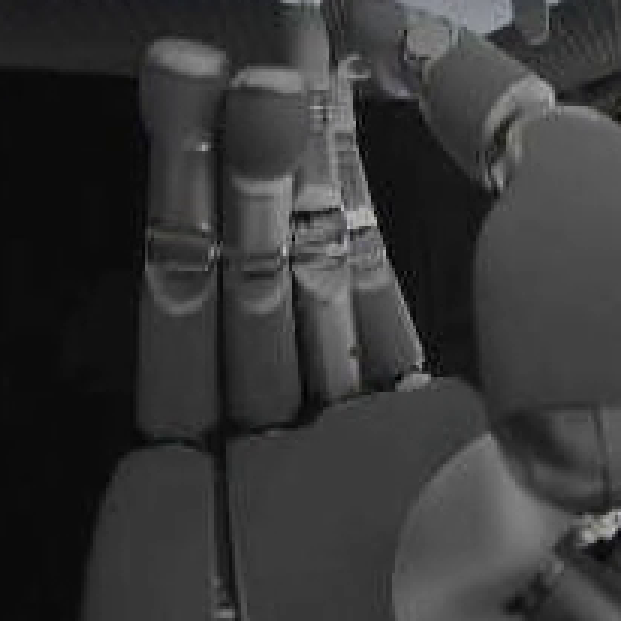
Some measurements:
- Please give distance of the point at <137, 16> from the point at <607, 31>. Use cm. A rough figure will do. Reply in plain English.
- roughly 38 centimeters
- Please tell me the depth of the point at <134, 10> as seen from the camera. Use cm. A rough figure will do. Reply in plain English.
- That's 14 centimeters.
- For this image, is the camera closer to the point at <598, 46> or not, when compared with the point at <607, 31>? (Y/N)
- N
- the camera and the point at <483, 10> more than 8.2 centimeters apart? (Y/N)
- Y
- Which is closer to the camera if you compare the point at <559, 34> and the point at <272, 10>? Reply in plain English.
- That would be the point at <272, 10>.
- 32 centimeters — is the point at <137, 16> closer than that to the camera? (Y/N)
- Y
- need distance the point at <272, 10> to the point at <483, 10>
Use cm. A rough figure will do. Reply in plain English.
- They're about 12 centimeters apart.
